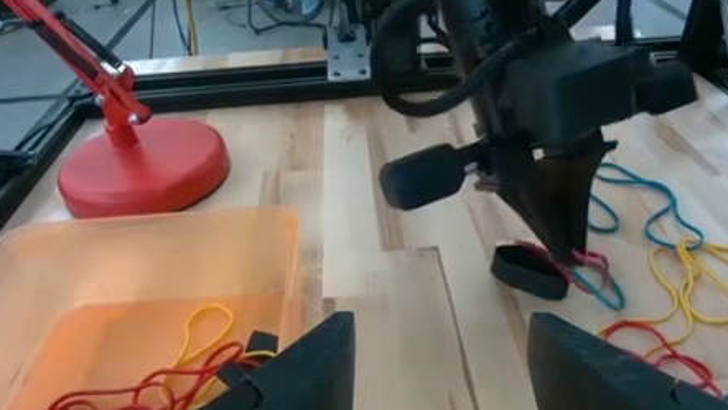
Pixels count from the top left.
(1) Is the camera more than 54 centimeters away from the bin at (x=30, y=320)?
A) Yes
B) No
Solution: B)
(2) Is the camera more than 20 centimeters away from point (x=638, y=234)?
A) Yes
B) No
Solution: A)
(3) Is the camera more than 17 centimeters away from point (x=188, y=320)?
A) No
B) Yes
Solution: B)
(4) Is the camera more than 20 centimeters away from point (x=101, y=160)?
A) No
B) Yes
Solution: B)
